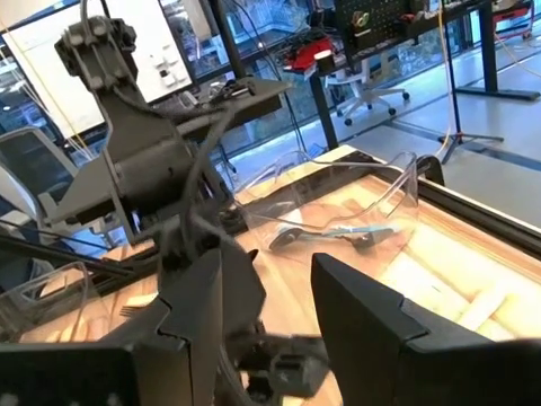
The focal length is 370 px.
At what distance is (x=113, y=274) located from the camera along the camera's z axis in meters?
0.651

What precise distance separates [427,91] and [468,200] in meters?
3.487

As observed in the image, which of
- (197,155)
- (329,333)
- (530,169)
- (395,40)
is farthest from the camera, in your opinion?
(395,40)

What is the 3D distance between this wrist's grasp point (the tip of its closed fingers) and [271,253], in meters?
0.494

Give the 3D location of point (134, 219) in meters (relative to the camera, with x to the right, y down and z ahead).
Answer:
(-0.106, 0.013, 0.277)

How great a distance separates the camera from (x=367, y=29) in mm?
2166

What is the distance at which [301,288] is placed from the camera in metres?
0.507

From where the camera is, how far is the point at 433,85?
3.736 m

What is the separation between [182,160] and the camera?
284 mm

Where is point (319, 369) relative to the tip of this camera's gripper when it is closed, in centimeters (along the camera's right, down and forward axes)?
(3.4, 10.4, 16.3)

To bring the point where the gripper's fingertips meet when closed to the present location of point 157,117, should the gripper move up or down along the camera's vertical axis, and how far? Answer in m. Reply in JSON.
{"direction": "up", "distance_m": 0.092}

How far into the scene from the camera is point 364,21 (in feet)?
7.032

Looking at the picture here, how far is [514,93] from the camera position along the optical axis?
288.3 cm

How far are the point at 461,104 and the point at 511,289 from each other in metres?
3.128

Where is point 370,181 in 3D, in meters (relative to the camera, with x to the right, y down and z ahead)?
(0.184, -0.041, 0.699)

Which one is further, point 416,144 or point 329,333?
point 416,144

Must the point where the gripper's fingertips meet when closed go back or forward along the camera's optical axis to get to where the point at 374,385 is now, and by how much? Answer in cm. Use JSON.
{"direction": "back", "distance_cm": 3.9}

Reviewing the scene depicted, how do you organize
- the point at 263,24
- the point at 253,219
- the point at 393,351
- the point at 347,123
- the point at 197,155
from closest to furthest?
1. the point at 393,351
2. the point at 197,155
3. the point at 253,219
4. the point at 263,24
5. the point at 347,123

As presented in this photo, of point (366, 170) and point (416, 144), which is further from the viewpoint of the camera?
point (416, 144)

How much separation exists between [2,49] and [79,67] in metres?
3.506

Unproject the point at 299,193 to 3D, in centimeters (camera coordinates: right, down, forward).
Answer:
(5.4, -1.9, 72.6)

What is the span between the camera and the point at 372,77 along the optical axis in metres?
3.408

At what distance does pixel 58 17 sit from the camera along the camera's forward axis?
2.754m

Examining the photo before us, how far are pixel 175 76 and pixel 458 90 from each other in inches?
97.80

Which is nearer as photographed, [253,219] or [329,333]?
[329,333]

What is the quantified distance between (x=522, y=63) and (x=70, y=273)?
12.963ft

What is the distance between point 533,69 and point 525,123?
1.000 m
